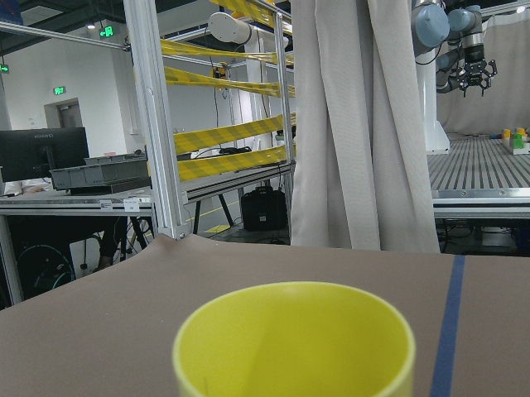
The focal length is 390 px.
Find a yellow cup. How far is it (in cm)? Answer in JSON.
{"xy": [299, 338], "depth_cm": 16.0}
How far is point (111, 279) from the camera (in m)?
0.449
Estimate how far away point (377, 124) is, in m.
0.938
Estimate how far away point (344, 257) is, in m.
0.441
